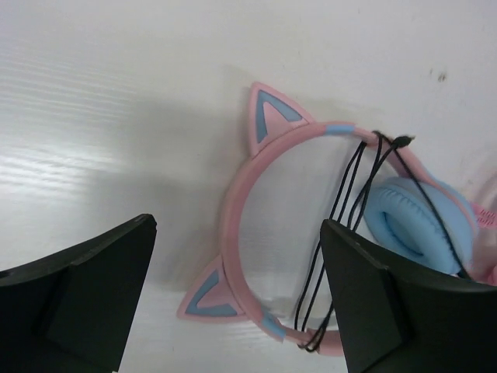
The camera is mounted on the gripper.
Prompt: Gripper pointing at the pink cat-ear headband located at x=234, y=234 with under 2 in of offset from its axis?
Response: No

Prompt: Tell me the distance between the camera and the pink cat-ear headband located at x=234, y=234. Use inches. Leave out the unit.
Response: 8.7

